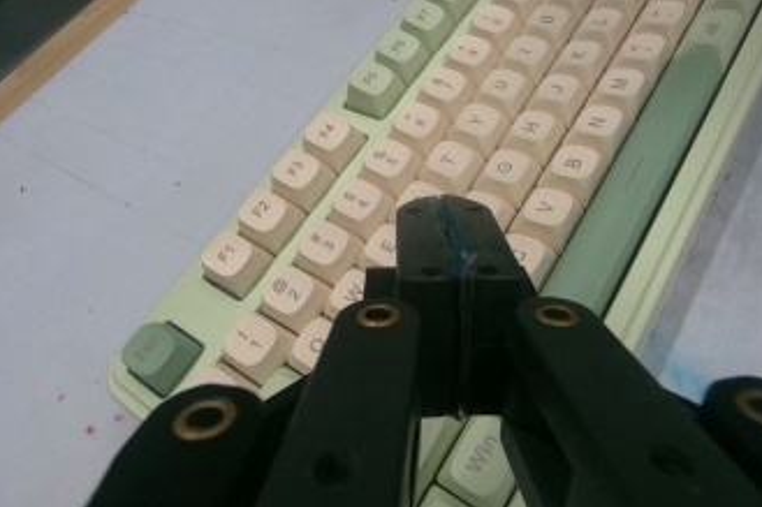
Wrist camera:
Turn this photo 90° to the right: does the green escape key at [160, 350] end up above or below the dark green space bar at [628, 193]? -> above
Suppose you tipped the photo onto its side so its top edge faced right. Which of the green escape key at [160, 350] or the dark green space bar at [628, 193] would sit nearer the left edge? -> the green escape key
To centre the dark green space bar at [628, 193] by trimming the frame, which side should I trim, right or left? -> left
If the green escape key at [160, 350] were pushed to the right in the image, would it end up nearer the photo's centre? -> yes
